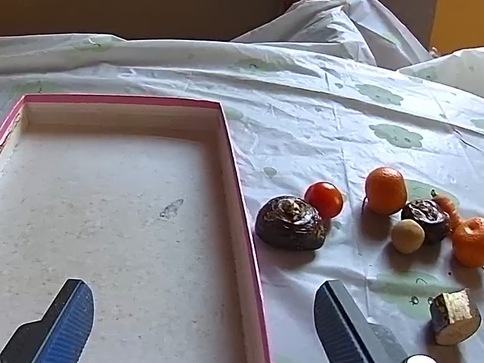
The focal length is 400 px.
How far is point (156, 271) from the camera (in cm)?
24.0
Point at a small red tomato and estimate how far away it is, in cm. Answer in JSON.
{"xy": [325, 199], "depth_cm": 28.2}
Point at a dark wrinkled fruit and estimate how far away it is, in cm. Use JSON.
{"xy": [290, 223], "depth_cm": 25.5}
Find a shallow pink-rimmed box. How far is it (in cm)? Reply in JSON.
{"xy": [243, 245], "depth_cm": 23.5}
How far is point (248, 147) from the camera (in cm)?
35.8
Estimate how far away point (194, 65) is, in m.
0.468
